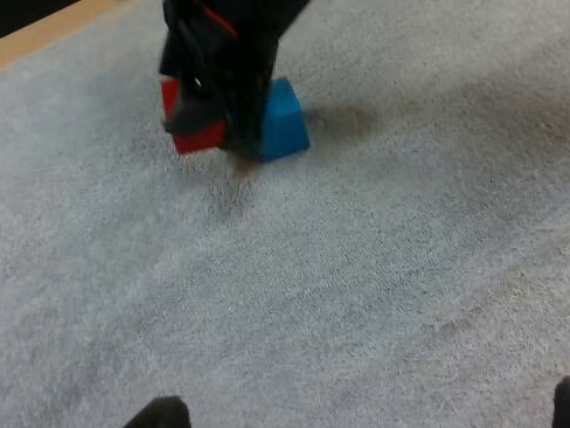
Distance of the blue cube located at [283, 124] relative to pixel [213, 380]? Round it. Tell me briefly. roughly 19 cm
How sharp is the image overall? It is fairly soft and grainy, with some blur around the dark object at the top.
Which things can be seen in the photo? Red block, blue block, dark gripper-like object, grey cloth
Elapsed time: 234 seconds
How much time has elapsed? 234 seconds
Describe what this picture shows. A dark gripper-like object reaches down over a red block and a blue block on a grey, towel-like cloth.
